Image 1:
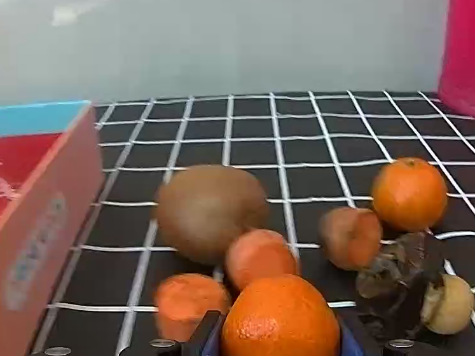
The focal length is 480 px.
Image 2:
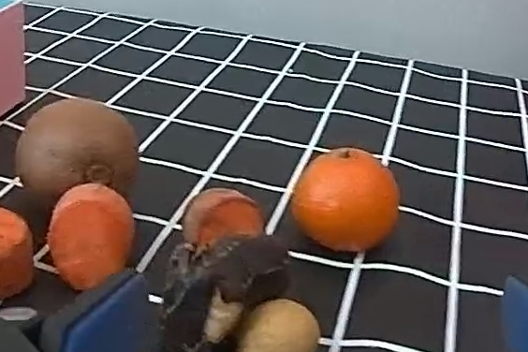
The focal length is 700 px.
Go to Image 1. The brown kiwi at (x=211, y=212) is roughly 2.0 inches across.
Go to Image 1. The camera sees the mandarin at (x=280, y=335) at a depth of 4.7 inches.
